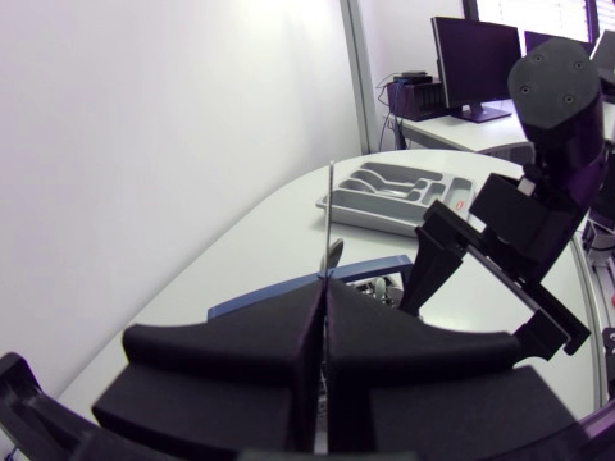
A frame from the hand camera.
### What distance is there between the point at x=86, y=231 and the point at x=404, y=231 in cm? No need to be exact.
69 cm

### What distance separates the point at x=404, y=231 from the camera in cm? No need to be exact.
62 cm

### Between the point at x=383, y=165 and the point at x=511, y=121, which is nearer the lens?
the point at x=383, y=165

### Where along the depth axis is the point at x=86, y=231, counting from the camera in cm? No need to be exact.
48 cm

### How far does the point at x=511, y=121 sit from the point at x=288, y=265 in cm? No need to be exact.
141 cm

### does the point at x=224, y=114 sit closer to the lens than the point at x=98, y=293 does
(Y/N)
N

